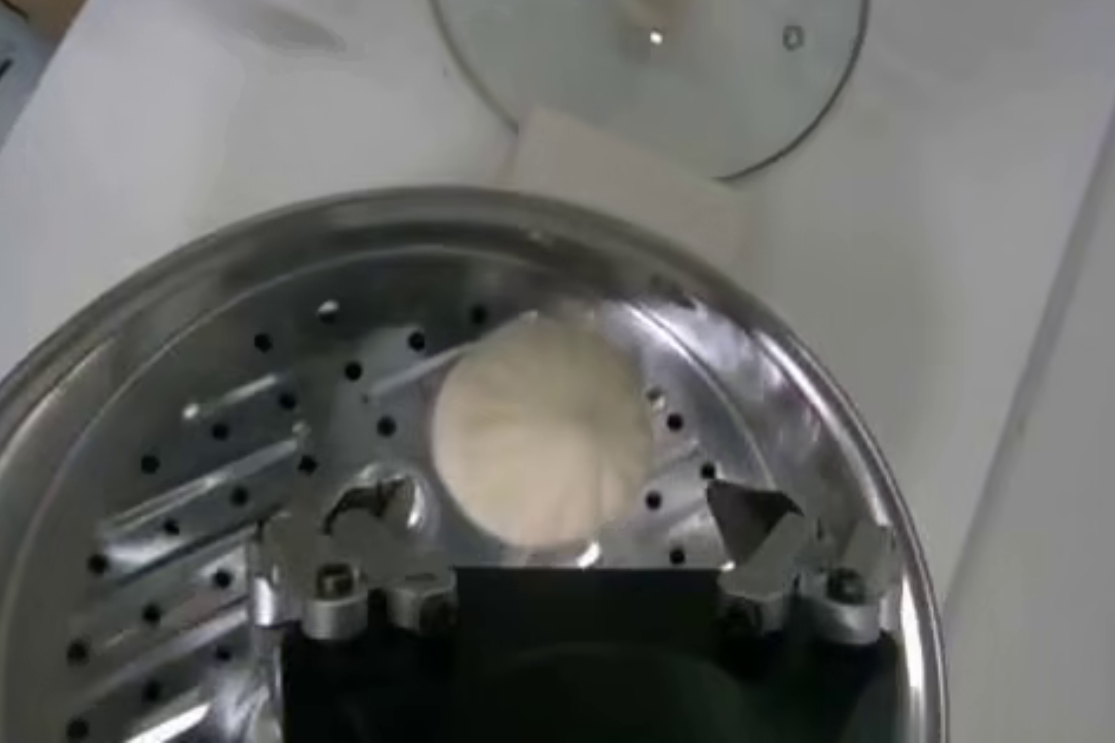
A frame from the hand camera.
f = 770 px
- the baozi at pixel (540, 437) width (real): 7 cm
- the tray at pixel (215, 489) distance from viewpoint: 26 cm
- the baozi at pixel (540, 437) depth (from camera): 24 cm
- distance the tray at pixel (215, 489) to the baozi at pixel (540, 437): 11 cm
